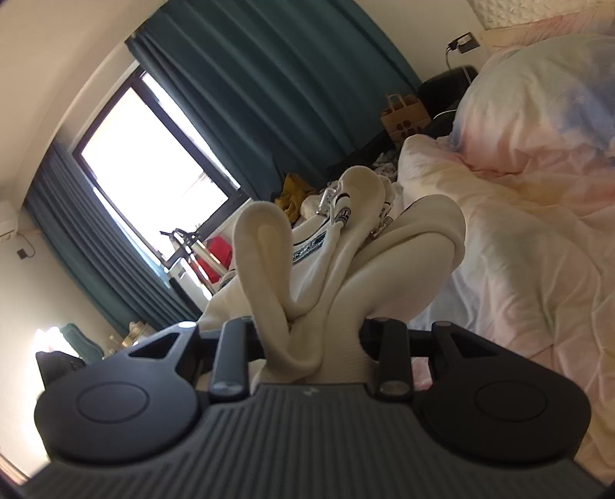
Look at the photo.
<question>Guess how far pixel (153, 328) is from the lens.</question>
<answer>Around 2.03 meters.</answer>
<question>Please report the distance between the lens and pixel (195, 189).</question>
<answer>Around 2.05 meters.</answer>
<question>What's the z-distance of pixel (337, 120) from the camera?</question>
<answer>Around 1.76 meters.</answer>
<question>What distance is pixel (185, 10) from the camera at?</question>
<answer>Around 1.39 meters.</answer>
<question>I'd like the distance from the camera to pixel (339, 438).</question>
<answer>Around 0.04 meters.</answer>
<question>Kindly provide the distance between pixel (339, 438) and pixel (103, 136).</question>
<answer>Around 2.69 meters.</answer>
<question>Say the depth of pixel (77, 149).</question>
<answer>Around 1.80 meters.</answer>
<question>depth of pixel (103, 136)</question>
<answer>Around 1.84 meters.</answer>
